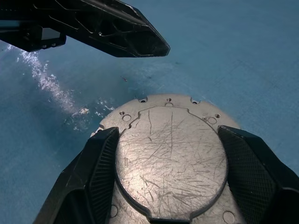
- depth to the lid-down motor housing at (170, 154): 8.9 centimetres.
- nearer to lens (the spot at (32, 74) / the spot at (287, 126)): The spot at (287, 126).
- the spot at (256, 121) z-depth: 14.9 centimetres.
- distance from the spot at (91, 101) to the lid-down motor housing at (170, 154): 11.0 centimetres.
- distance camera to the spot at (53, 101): 18.0 centimetres.
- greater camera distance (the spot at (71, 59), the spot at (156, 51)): The spot at (71, 59).
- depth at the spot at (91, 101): 17.4 centimetres.
